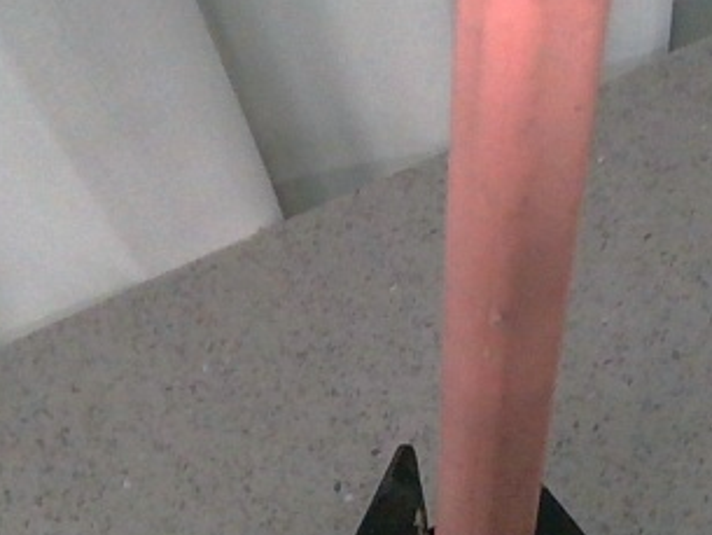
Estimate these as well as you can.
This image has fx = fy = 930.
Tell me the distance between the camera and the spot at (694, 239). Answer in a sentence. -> The distance between the lens and the spot at (694, 239) is 0.389 metres.
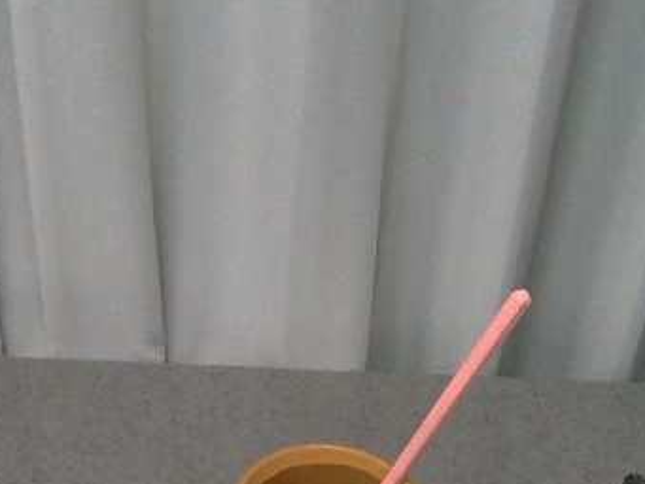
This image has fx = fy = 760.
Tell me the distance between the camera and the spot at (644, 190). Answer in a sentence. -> The distance between the lens and the spot at (644, 190) is 0.608 metres.
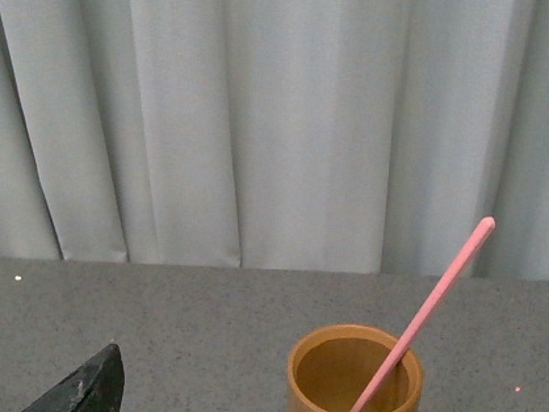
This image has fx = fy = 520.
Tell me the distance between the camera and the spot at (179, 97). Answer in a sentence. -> The distance between the lens and the spot at (179, 97) is 0.537 metres.
